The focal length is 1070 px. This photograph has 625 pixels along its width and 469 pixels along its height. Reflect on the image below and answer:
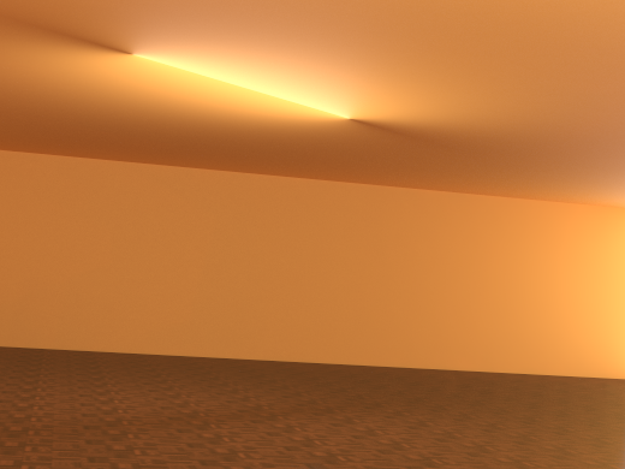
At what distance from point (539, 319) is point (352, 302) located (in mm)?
1911

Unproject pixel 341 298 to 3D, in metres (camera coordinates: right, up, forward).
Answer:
(0.28, -0.61, 10.04)

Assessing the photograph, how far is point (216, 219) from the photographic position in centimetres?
979

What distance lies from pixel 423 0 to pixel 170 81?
2.16 m

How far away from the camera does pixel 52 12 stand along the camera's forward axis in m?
4.23

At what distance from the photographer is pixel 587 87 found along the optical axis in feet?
16.2

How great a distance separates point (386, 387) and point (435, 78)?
342cm

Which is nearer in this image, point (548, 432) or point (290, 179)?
point (548, 432)

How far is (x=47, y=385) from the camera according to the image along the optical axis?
21.2ft

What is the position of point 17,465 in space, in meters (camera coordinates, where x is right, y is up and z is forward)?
(-1.04, -0.82, 3.77)

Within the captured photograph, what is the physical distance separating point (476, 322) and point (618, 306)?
153 cm

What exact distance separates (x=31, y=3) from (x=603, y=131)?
3.46 metres

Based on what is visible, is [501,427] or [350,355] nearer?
[501,427]

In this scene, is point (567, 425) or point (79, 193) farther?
point (79, 193)

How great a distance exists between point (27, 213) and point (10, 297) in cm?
75

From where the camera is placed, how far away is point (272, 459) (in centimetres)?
427

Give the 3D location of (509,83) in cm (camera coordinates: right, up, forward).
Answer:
(92, 71, 499)

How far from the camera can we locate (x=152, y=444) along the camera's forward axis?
4.46 metres

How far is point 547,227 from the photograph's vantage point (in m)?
10.5

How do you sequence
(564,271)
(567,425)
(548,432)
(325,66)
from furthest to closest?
1. (564,271)
2. (567,425)
3. (548,432)
4. (325,66)

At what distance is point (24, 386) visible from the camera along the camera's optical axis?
630 cm

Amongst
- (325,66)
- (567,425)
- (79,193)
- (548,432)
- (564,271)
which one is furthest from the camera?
(564,271)

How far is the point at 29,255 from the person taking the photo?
30.8ft
